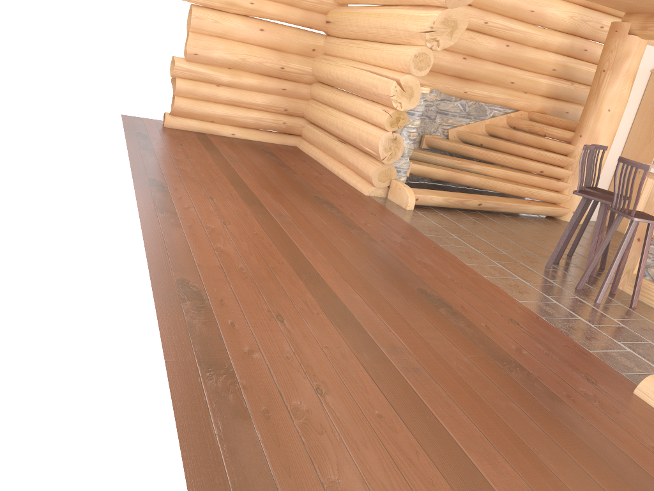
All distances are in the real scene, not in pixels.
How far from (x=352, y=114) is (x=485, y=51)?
7.72 feet

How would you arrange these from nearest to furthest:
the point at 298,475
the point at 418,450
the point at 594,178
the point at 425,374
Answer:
the point at 298,475
the point at 418,450
the point at 425,374
the point at 594,178

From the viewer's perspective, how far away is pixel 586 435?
310cm

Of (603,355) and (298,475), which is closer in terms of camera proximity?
(298,475)

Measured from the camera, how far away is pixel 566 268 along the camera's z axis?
244 inches

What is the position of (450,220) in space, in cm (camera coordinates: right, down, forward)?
(157, -31, 720)

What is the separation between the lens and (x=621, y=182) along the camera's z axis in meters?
5.14

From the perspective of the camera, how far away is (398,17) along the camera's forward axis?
7.32m

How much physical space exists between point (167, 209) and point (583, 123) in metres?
6.36

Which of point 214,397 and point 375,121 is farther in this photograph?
point 375,121

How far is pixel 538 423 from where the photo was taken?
3.11 metres

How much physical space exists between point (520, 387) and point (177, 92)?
7.59m

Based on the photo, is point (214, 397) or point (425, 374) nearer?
point (214, 397)

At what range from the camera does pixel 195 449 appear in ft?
7.81

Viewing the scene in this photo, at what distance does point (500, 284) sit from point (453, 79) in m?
4.67

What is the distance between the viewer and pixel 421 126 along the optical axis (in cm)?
884

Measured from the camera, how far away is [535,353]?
156 inches

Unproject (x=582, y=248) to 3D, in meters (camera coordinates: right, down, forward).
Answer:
(3.26, 0.04, 7.24)

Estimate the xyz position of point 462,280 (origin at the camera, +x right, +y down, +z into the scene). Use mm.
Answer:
(1216, 319, 5097)

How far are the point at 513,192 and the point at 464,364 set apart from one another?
5434 mm

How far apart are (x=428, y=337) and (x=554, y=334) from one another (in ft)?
3.84

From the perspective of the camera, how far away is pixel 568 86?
9.50 m

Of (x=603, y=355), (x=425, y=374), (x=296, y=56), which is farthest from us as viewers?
(x=296, y=56)
